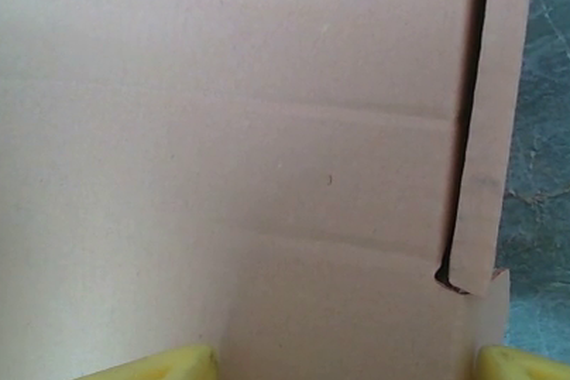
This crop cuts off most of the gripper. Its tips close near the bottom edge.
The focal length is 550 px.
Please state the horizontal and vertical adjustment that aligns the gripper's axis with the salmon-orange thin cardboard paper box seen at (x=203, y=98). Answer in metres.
Left 0.024 m; up 0.042 m.
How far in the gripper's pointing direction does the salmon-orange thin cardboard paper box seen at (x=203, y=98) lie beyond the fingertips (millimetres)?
Roughly 20 mm.
